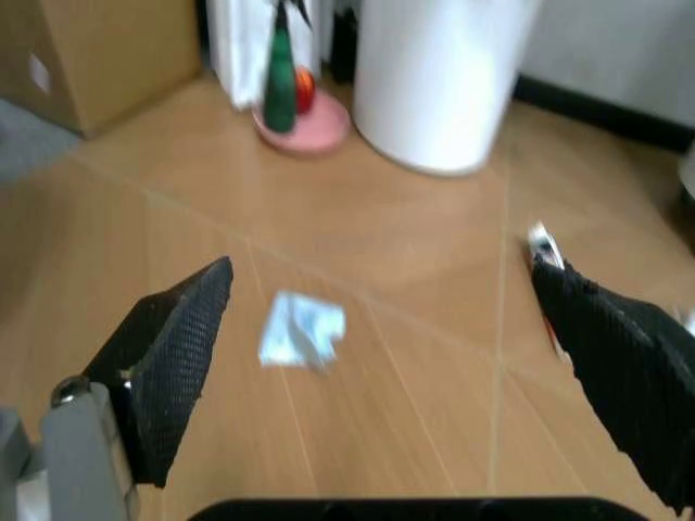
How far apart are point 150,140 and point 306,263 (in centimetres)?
41.2

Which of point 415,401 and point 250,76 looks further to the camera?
point 250,76

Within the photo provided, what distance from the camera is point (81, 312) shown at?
45.1 centimetres

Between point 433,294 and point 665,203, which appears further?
point 665,203

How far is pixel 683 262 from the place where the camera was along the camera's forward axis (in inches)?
26.65

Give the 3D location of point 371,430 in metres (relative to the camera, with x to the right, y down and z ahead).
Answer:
(0.031, 0.145, 0.408)

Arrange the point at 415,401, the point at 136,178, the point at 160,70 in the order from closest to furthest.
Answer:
the point at 415,401
the point at 136,178
the point at 160,70

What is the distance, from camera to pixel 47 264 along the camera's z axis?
0.489 m

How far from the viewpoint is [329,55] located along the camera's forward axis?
1.026 meters

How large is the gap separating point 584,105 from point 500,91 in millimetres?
516

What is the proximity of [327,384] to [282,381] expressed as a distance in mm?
55

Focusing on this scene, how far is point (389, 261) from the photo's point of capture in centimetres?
57.7

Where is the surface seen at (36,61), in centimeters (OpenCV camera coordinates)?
(-55.7, -27.6, 62.3)

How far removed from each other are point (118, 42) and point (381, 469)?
75.8 centimetres

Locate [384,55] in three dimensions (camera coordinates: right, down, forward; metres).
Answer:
(0.078, -0.309, 0.686)

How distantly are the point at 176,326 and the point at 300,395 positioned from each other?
1.175ft

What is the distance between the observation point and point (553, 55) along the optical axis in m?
1.002

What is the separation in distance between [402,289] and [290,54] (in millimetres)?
430

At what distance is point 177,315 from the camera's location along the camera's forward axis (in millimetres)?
81

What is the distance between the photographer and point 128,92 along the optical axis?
727 millimetres

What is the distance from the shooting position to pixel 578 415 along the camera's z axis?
0.451m

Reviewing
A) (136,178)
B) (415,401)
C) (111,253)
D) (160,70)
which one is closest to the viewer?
(415,401)

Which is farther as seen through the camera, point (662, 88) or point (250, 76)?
point (662, 88)
